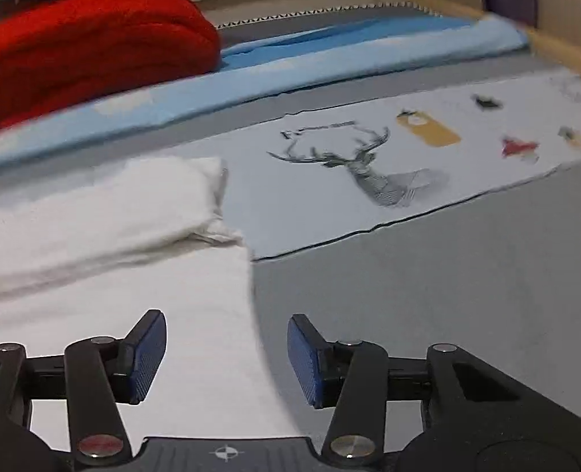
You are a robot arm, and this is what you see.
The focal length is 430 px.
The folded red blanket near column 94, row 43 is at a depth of seventy-four centimetres.
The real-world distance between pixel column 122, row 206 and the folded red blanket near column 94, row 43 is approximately forty-four centimetres.
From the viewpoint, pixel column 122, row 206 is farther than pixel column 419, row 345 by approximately nineteen centimetres.
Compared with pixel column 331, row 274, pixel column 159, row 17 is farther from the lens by thirty-four centimetres.
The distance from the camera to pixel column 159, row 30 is seventy-seven centimetres.
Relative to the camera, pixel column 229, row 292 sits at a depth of forty-one centimetres.
